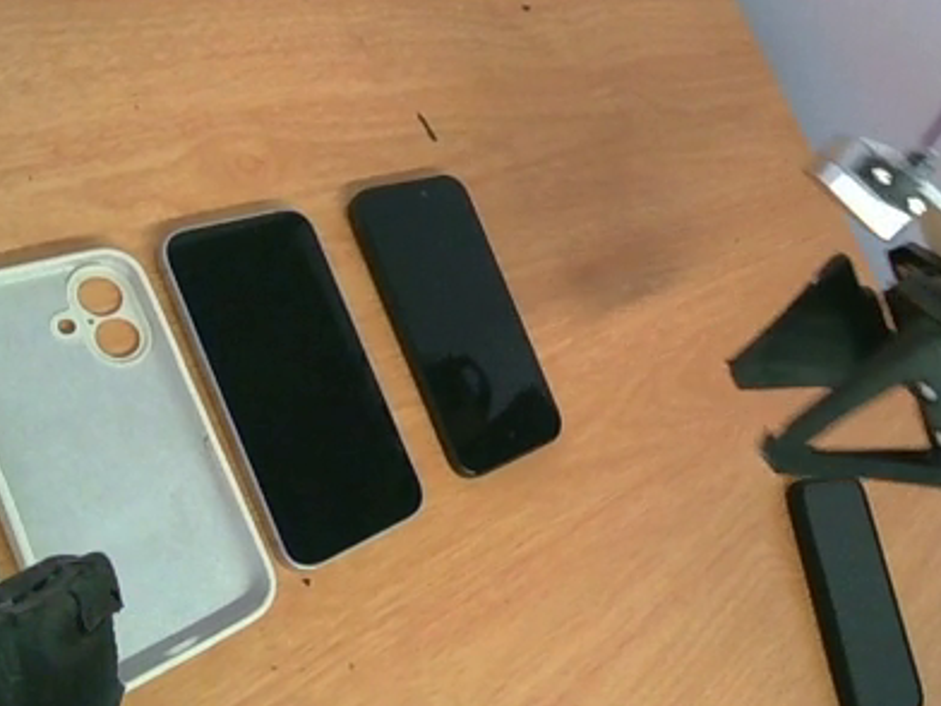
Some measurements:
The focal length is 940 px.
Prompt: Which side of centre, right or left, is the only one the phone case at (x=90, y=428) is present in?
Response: Left.

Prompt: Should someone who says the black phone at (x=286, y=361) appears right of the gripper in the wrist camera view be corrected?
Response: Yes.

